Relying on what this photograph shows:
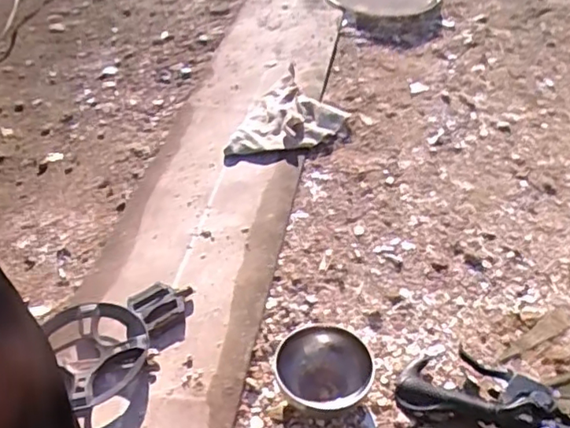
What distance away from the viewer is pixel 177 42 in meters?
1.451

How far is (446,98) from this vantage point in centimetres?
124.8

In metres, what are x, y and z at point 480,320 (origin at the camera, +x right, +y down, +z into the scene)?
(0.288, 0.157, 0.890)

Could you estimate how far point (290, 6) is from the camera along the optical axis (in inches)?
57.60

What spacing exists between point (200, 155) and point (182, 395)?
19.98 inches

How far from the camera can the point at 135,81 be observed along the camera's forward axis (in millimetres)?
1410

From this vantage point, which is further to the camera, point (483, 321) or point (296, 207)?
point (296, 207)

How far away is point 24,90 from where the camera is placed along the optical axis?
157.8cm

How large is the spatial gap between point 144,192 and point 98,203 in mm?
87

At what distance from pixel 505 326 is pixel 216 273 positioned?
0.447 m

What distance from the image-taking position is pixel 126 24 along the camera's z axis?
59.22 inches

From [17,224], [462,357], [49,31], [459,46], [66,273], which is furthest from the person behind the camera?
[49,31]

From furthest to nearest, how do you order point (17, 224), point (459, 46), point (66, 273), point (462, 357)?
point (459, 46) → point (17, 224) → point (66, 273) → point (462, 357)

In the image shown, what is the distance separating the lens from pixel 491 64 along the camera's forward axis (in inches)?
52.30

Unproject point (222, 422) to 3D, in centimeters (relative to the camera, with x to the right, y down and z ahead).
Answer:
(-8.1, 27.2, 78.7)

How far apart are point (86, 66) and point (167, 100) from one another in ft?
1.228

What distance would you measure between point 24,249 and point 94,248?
0.435ft

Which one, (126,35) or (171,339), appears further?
(126,35)

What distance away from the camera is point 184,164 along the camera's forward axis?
1165 mm

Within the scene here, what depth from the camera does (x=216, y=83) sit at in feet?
4.403

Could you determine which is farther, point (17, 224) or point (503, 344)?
point (17, 224)

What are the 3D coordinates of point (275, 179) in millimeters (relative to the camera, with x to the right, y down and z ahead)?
(-18, -63, 1114)

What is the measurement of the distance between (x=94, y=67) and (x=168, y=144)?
1.448 ft
